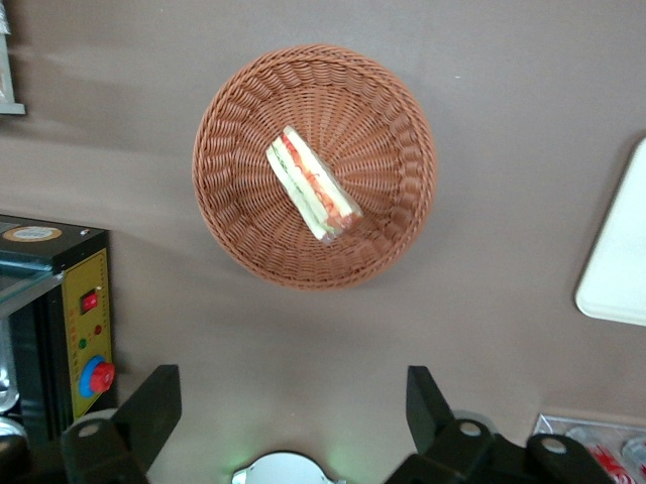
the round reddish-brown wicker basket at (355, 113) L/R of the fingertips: right
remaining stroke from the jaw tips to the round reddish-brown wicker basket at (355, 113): 365 millimeters
